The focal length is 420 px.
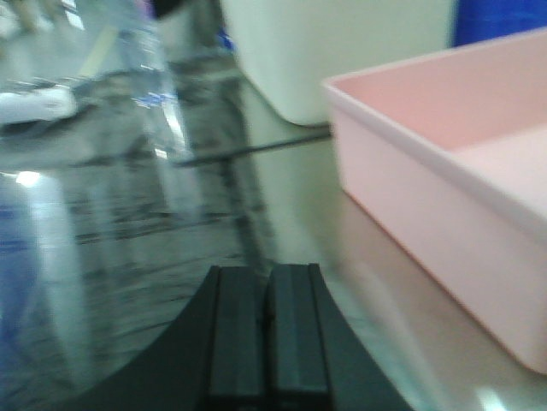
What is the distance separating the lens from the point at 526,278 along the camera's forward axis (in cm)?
20.2

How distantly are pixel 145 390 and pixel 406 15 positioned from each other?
19.25 inches

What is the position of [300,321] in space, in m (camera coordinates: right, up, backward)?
(0.007, -0.028, -0.087)

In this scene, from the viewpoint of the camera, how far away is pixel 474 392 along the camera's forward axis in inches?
8.51

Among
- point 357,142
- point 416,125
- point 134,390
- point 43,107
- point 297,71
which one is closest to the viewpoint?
point 134,390

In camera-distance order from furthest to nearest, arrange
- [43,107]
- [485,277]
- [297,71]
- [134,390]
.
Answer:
1. [43,107]
2. [297,71]
3. [485,277]
4. [134,390]

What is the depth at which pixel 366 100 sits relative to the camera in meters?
0.369

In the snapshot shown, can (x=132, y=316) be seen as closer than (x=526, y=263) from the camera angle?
No

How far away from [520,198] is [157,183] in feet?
1.124

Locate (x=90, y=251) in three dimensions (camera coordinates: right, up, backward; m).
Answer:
(-0.147, -0.055, -0.358)

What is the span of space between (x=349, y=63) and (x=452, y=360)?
0.336m

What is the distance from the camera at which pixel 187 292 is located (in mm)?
302

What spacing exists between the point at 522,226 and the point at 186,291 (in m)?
0.212

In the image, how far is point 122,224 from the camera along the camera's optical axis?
386 millimetres

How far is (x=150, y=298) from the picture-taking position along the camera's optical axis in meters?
0.302

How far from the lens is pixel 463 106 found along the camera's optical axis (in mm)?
397

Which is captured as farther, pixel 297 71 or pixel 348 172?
pixel 297 71

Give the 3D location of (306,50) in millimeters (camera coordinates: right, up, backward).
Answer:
(46, 148, -465)

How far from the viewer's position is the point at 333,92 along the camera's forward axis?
1.119 ft

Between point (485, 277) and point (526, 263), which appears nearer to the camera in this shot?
point (526, 263)

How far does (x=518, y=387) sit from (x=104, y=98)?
677 mm

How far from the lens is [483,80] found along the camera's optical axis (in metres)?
0.393

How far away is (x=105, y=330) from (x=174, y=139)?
0.299 metres
